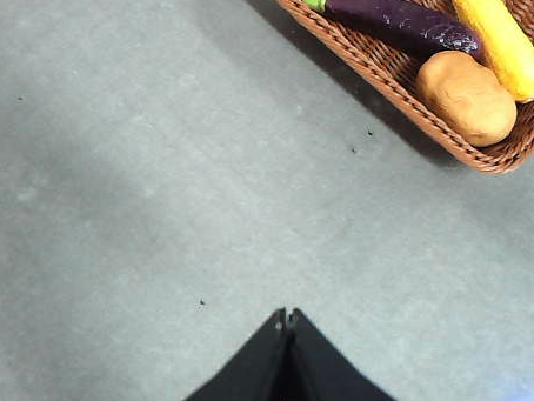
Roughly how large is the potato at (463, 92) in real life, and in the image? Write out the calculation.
Actual size ≈ 9.0 cm
Endpoints: (427, 61), (509, 132)
Size in the image = sqrt((509 - 427)^2 + (132 - 61)^2) = 108 px
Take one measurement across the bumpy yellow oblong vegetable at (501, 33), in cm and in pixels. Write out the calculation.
Actual size ≈ 3.7 cm
Endpoints: (484, 46), (518, 23)
Size in the image = sqrt((518 - 484)^2 + (46 - 23)^2) = 41 px
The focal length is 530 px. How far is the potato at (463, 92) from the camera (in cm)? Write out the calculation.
Depth = focal length * actual size / size in the image = 530 * 9.0 / 108 = 44.2 cm
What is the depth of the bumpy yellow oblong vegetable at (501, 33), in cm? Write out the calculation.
Depth = focal length * actual size / size in the image = 530 * 3.7 / 41 = 47.8 cm
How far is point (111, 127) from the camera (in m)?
0.472
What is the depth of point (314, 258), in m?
0.453
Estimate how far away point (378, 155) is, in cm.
48.8
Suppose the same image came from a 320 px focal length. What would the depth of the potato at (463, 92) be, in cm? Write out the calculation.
Depth = focal length * actual size / size in the image = 320 * 9.0 / 108 = 26.7 cm
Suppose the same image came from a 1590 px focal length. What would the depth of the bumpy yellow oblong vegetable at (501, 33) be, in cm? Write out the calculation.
Depth = focal length * actual size / size in the image = 1590 * 3.7 / 41 = 143.5 cm
